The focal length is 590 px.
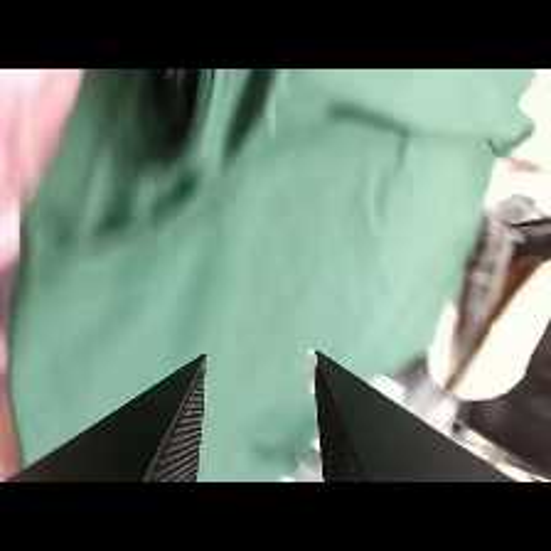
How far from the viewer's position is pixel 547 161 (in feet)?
3.259

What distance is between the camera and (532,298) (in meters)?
0.971

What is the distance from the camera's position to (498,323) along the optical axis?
38.55 inches

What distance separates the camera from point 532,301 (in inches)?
38.34

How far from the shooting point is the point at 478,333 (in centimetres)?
100.9

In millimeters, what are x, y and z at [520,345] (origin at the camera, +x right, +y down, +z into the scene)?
(460, 106, 1032)

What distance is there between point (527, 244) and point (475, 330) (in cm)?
16.7

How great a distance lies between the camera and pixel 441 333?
0.859 meters

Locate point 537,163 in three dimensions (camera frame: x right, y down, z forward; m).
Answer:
(0.453, -0.196, 0.953)

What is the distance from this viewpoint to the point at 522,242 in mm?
936

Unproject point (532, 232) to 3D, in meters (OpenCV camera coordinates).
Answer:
(0.433, -0.083, 0.926)

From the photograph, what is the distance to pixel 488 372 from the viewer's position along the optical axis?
3.385ft

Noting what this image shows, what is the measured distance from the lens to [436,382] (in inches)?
37.90
